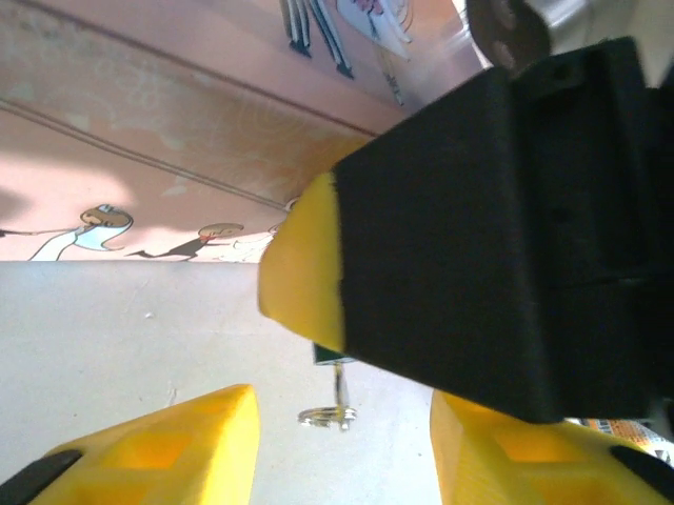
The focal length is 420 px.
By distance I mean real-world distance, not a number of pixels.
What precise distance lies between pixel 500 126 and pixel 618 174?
0.017 metres

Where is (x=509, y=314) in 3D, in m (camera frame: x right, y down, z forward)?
(0.025, 0.009, 0.061)

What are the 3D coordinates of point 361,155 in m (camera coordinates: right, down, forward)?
(0.005, -0.018, 0.079)

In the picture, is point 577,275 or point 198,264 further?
point 198,264

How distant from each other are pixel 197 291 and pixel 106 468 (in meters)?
0.091

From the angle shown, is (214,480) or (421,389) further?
(421,389)

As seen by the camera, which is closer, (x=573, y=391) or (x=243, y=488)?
(x=573, y=391)

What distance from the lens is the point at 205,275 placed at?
15.2cm

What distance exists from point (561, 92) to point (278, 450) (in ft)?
0.455

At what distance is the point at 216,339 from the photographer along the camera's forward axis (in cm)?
14.5

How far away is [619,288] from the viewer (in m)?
0.058

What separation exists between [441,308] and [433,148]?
1.06 inches

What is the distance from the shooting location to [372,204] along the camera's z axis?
7.6 centimetres

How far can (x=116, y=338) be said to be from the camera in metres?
0.122

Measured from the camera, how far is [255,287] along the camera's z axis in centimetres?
16.6

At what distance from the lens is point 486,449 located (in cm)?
6.2

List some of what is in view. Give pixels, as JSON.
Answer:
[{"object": "key", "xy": [338, 413]}, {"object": "padlock", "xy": [329, 357]}]

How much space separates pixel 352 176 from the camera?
0.079 m
